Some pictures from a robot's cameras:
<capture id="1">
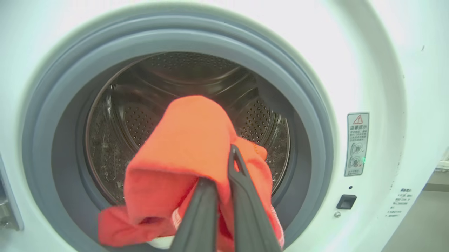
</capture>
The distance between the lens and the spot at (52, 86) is 0.13 m.
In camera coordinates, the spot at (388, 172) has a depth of 0.20 m.
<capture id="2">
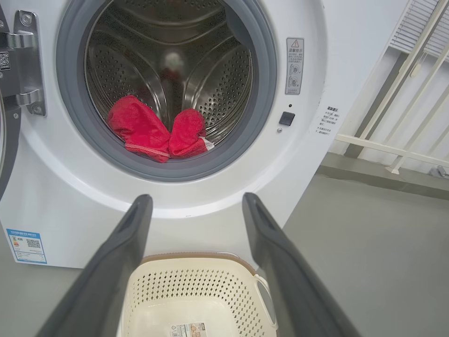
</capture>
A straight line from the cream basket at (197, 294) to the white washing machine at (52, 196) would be 0.42 m long.
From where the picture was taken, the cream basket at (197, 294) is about 0.57 m away.
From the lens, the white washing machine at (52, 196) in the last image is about 0.40 m away.
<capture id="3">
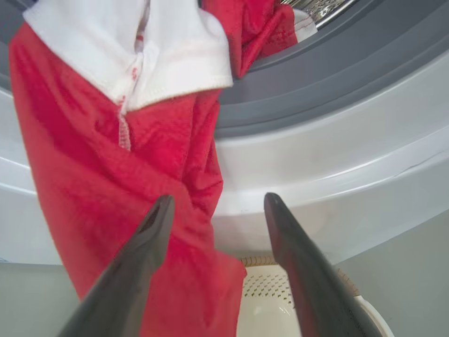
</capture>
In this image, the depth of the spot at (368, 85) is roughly 0.15 m.
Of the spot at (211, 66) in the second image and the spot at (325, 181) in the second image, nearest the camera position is the spot at (211, 66) in the second image.
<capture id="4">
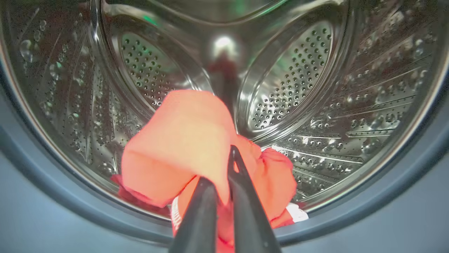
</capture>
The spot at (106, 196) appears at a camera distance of 0.18 m.
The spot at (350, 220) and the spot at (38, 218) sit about 0.26 m from each other.
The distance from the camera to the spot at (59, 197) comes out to 0.15 m.
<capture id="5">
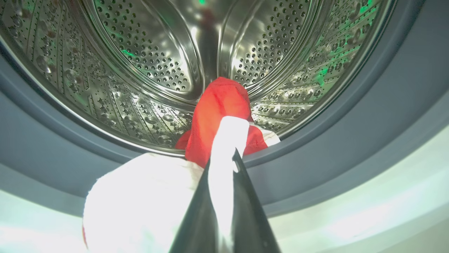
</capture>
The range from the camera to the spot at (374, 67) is 0.11 m.
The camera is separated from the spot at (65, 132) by 0.16 m.
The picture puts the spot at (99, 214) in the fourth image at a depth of 0.17 m.
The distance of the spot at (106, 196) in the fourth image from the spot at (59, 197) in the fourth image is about 0.04 m.
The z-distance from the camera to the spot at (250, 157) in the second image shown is 0.46 m.
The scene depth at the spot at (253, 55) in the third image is 0.17 m.
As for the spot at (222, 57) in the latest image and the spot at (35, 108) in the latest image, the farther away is the spot at (222, 57) in the latest image.
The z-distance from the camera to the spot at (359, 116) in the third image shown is 0.17 m.
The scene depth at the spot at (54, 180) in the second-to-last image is 0.15 m.
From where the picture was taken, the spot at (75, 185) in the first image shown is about 0.21 m away.
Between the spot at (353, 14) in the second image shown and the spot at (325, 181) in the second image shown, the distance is 1.30 m.
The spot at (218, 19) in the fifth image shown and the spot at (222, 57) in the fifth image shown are 0.07 m apart.
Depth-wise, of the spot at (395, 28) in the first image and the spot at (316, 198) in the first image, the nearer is the spot at (395, 28) in the first image.
